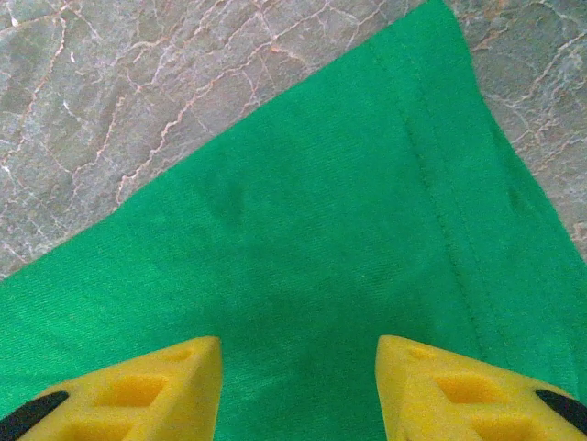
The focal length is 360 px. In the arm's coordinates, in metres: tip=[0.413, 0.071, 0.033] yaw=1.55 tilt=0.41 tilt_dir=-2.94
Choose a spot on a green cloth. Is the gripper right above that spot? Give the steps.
Green cloth: pixel (370, 207)
Going straight down, the gripper lands at: (302, 334)
Gap right in the picture ≈ 0.019 m
Gap up in the picture ≈ 0.038 m
Picture right, in the arm's axes = (cos(yaw), sin(yaw)) = (cos(1.55), sin(1.55)) = (0.021, 1.000)
Picture up, in the arm's axes = (-sin(yaw), cos(yaw)) = (-1.000, 0.021)
Move = gap right · picture right + gap up · picture up = 0.019 · (0.021, 1.000) + 0.038 · (-1.000, 0.021) = (-0.038, 0.020) m
New position = tip + move = (0.413, 0.071) + (-0.038, 0.020) = (0.375, 0.091) m
Distance to move = √((-0.038)² + 0.020²) = 0.043 m
Lined up (within 0.02 m)? 0.043 ≥ 0.02, so no
